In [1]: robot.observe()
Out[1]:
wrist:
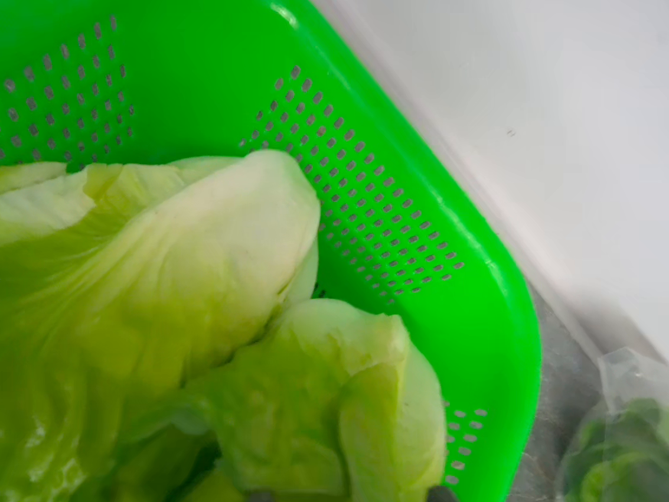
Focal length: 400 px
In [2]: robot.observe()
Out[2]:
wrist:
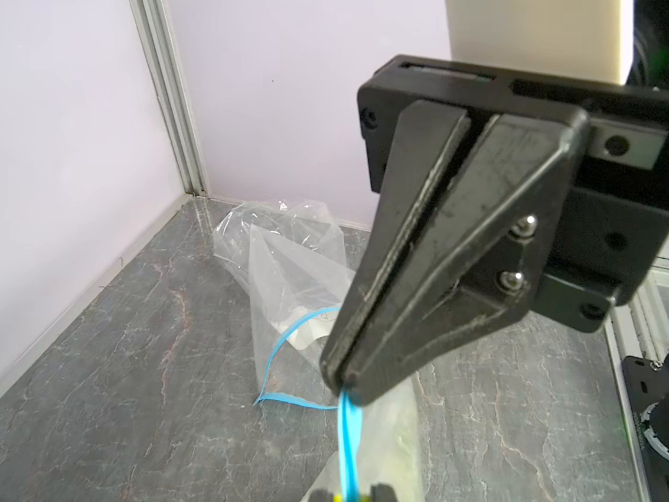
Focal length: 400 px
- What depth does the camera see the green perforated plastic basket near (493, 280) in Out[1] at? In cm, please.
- 21.3 cm
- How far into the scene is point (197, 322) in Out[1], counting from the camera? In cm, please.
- 13.4 cm
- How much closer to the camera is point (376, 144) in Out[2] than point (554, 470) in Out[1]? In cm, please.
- 19.7 cm
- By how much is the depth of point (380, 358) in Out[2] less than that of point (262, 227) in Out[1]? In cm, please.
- 6.9 cm
